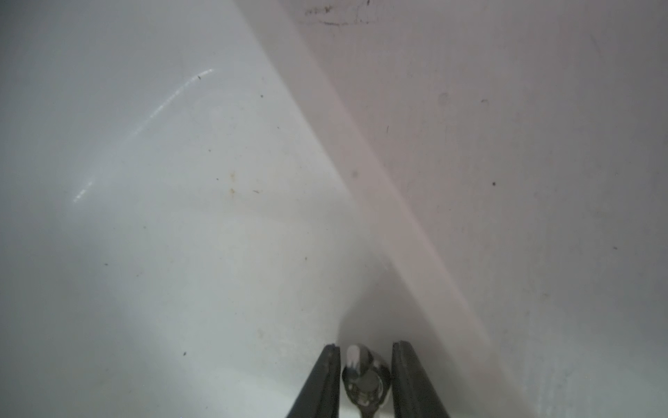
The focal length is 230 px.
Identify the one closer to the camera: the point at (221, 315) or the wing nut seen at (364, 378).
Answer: wing nut seen at (364, 378)
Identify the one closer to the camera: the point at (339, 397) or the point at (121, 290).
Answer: point at (339, 397)
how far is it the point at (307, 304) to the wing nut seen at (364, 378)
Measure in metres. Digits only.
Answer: 0.034
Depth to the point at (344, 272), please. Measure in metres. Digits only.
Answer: 0.097
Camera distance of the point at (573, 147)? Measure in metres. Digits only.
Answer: 0.084
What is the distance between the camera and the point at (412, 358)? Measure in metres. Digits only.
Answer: 0.081
